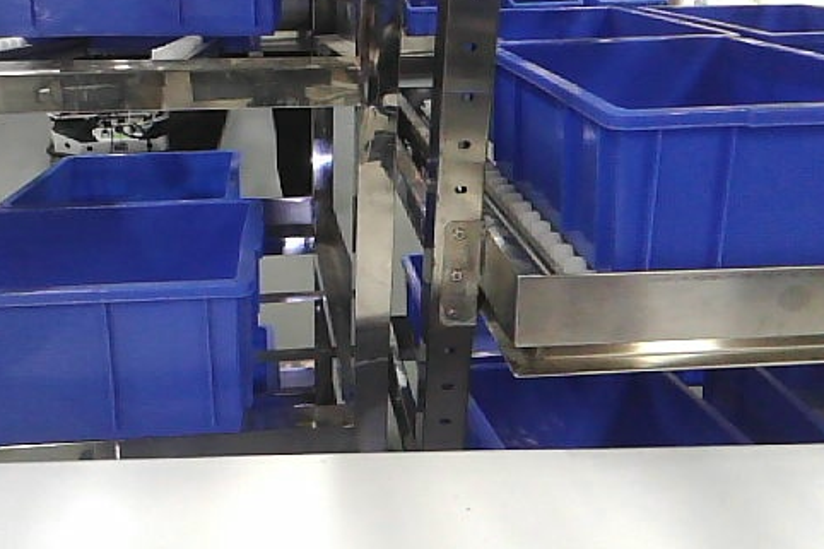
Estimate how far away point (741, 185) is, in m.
0.758
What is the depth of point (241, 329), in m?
0.878
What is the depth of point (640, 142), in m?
0.737
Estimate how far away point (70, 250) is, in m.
1.165
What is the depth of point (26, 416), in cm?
87.7
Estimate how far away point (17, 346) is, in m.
0.858
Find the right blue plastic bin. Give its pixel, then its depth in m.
(676, 151), 0.741 m
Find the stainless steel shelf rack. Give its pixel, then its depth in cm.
(547, 317), 75.8 cm
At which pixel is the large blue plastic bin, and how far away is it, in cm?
(47, 322), 85.0 cm
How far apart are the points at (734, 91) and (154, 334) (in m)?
0.824
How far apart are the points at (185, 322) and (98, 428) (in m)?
0.154
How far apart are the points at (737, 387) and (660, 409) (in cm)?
21.5
